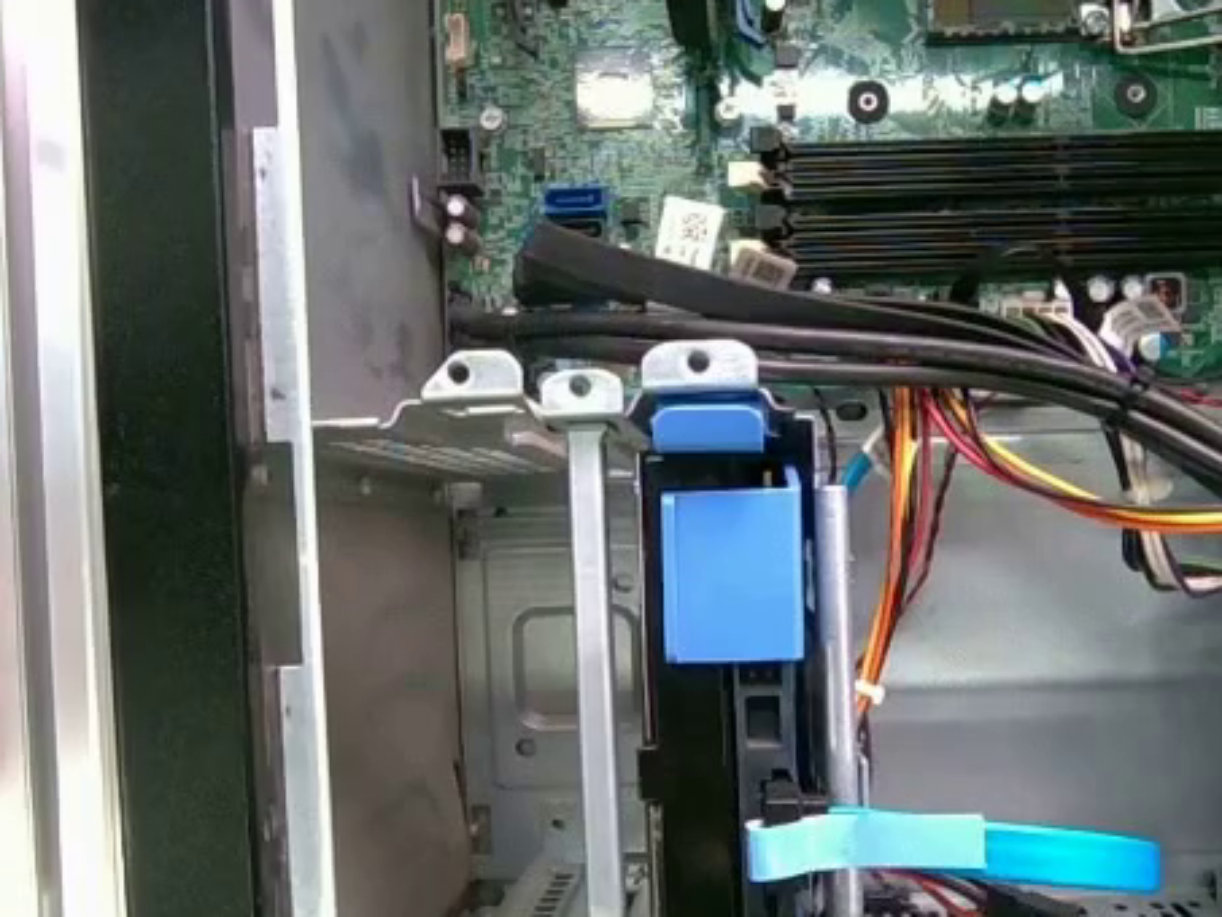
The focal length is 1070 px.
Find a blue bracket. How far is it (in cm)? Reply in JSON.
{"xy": [848, 837], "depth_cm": 15.4}
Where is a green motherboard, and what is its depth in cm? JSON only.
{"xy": [567, 82], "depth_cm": 29.7}
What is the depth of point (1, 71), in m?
0.315
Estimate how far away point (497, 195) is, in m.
0.298
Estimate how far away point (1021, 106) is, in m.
0.294
